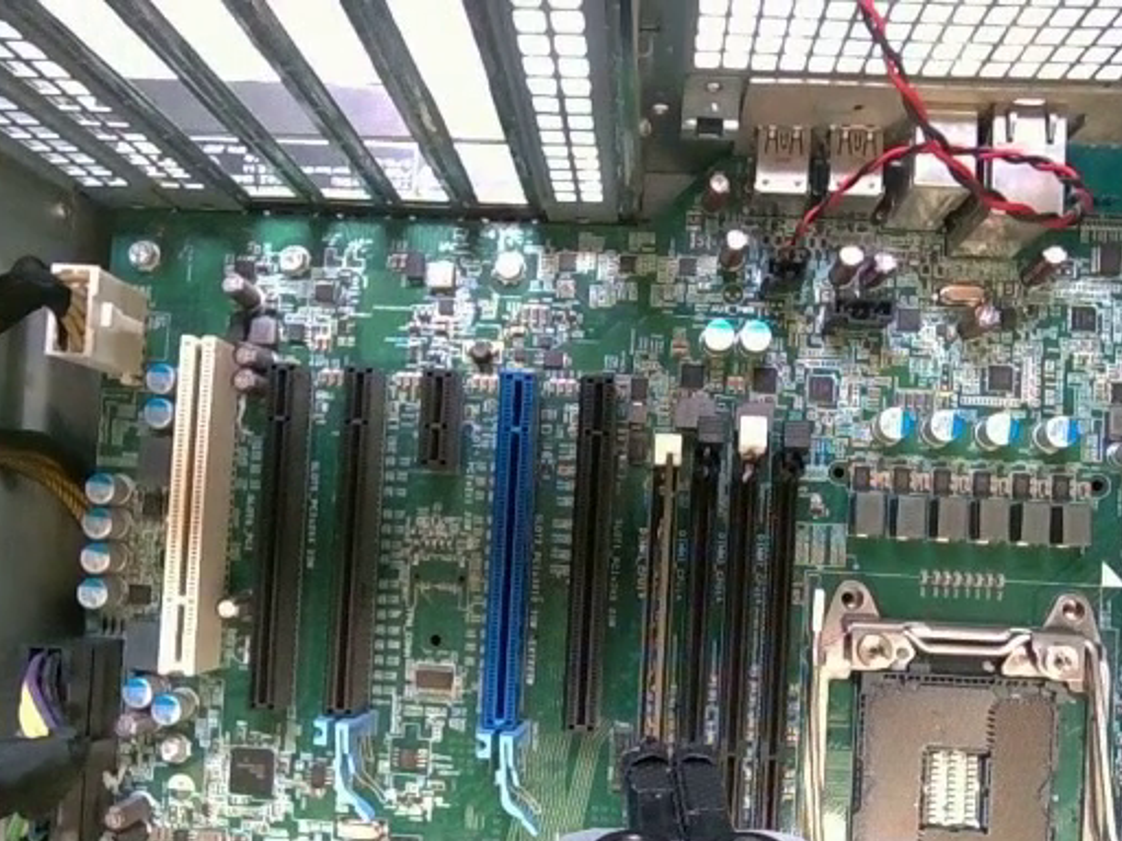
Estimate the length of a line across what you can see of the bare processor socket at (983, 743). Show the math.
Actual size ≈ 6.2 cm
Endpoints: (856, 734), (1107, 752)
Size in pixels = √((1107 − 856)² + (752 − 734)²) = 252 px
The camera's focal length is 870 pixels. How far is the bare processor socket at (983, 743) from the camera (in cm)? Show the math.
Distance = focal length × actual size / size in pixels = 870 × 6.2 / 252 = 21.4 cm
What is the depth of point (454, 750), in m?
0.225
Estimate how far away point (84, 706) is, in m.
0.213
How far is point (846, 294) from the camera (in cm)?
22.2
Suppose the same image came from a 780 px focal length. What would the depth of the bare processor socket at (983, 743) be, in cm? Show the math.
Distance = focal length × actual size / size in pixels = 780 × 6.2 / 252 = 19.2 cm
